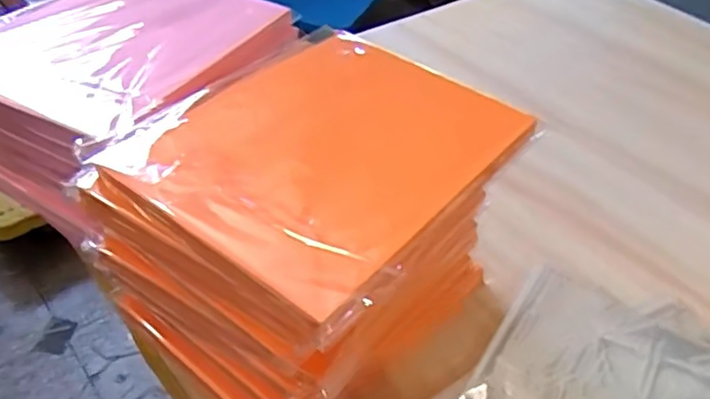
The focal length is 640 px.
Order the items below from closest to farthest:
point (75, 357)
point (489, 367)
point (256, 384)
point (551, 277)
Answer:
point (256, 384)
point (489, 367)
point (551, 277)
point (75, 357)

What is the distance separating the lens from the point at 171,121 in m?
0.484

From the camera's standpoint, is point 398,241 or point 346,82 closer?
point 398,241

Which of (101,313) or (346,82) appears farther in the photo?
(101,313)

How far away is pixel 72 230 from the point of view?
0.595 meters

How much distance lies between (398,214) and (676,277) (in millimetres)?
462

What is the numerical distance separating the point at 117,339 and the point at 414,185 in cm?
123.0

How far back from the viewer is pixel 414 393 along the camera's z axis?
0.614m

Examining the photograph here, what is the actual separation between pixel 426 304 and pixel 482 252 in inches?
4.04

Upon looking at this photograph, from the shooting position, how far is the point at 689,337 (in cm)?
68.0

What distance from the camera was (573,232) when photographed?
2.424ft

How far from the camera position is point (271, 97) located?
51.4cm

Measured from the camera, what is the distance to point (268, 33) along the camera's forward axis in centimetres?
64.7

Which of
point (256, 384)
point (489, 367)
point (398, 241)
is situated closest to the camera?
point (398, 241)

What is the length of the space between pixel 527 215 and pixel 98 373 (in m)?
1.087

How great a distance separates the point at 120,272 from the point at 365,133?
228 millimetres

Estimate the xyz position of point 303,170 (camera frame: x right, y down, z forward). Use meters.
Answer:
(-0.037, -0.020, 0.451)

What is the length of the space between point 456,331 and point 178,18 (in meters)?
0.429

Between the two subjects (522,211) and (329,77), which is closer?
(329,77)

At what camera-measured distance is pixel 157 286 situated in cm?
48.7

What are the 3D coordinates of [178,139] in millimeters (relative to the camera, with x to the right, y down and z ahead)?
(-133, -45, 470)

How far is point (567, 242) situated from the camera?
2.388 ft

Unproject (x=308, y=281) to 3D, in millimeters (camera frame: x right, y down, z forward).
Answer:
(-28, 50, 382)
